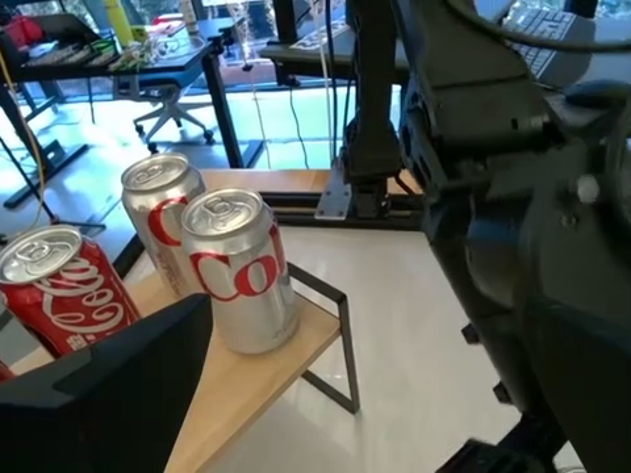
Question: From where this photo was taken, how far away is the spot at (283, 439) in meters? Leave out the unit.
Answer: 0.433

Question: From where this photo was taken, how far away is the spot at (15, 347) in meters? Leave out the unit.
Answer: 1.673

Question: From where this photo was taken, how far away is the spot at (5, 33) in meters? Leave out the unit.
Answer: 1.845

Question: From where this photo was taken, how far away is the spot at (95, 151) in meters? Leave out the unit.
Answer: 2.988

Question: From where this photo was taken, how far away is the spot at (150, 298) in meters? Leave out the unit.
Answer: 0.397

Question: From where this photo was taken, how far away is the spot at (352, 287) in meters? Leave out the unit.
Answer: 0.584

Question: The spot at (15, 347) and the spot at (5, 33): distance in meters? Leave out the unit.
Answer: 1.351

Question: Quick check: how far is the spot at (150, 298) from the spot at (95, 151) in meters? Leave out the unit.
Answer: 3.017

